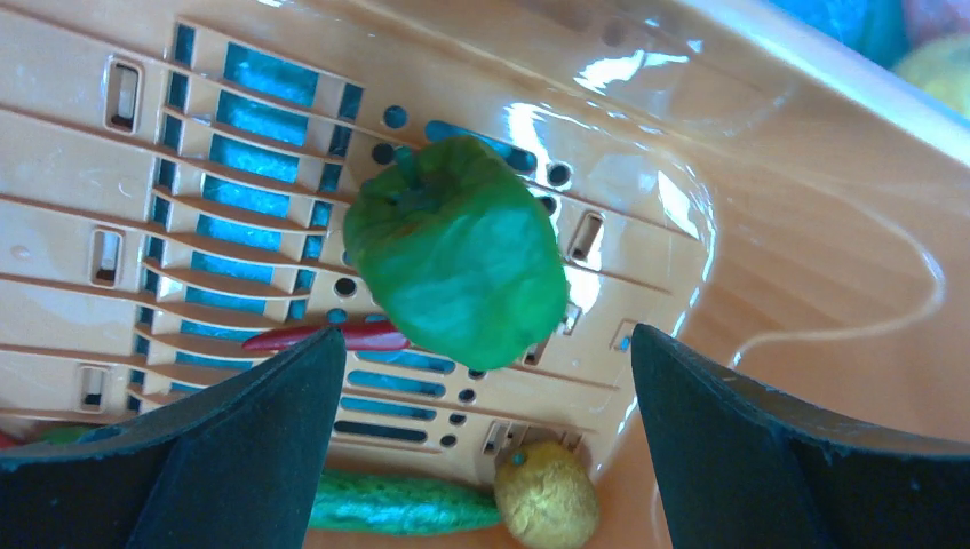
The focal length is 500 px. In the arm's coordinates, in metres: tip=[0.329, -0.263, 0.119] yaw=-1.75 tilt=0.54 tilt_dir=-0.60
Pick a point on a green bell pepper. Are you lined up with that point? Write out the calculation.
Green bell pepper: at (450, 235)
Going straight down, the gripper lands at: (477, 318)
Gap right in the picture ≈ -0.007 m
Gap up in the picture ≈ 0.028 m
Picture right, in the arm's axes = (cos(yaw), sin(yaw)) = (cos(-1.75), sin(-1.75)) = (-0.178, -0.984)
Picture up, in the arm's axes = (-sin(yaw), cos(yaw)) = (0.984, -0.178)
Move = gap right × picture right + gap up × picture up = -0.007 × (-0.178, -0.984) + 0.028 × (0.984, -0.178) = (0.029, 0.002) m
New position = tip + move = (0.329, -0.263) + (0.029, 0.002) = (0.358, -0.261) m
Distance to move = √(0.029² + 0.002²) = 0.029 m
Lined up (within 0.02 m)? 0.029 ≥ 0.02, so no
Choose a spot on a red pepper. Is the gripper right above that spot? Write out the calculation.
Red pepper: at (368, 336)
Going straight down, the gripper lands at: (477, 318)
Gap right in the picture ≈ -0.037 m
Gap up in the picture ≈ -0.037 m
Picture right, in the arm's axes = (cos(yaw), sin(yaw)) = (cos(-1.75), sin(-1.75)) = (-0.178, -0.984)
Picture up, in the arm's axes = (-sin(yaw), cos(yaw)) = (0.984, -0.178)
Move = gap right × picture right + gap up × picture up = -0.037 × (-0.178, -0.984) + (-0.037) × (0.984, -0.178) = (-0.030, 0.043) m
New position = tip + move = (0.329, -0.263) + (-0.030, 0.043) = (0.299, -0.220) m
Distance to move = √((-0.030)² + 0.043²) = 0.052 m
Lined up (within 0.02 m)? 0.052 ≥ 0.02, so no
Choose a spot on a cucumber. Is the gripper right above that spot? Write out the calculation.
Cucumber: at (375, 503)
Going straight down, the gripper lands at: (477, 318)
Gap right in the picture ≈ -0.042 m
Gap up in the picture ≈ -0.127 m
Picture right, in the arm's axes = (cos(yaw), sin(yaw)) = (cos(-1.75), sin(-1.75)) = (-0.178, -0.984)
Picture up, in the arm's axes = (-sin(yaw), cos(yaw)) = (0.984, -0.178)
Move = gap right × picture right + gap up × picture up = -0.042 × (-0.178, -0.984) + (-0.127) × (0.984, -0.178) = (-0.117, 0.064) m
New position = tip + move = (0.329, -0.263) + (-0.117, 0.064) = (0.212, -0.199) m
Distance to move = √((-0.117)² + 0.064²) = 0.133 m
Lined up (within 0.02 m)? 0.133 ≥ 0.02, so no
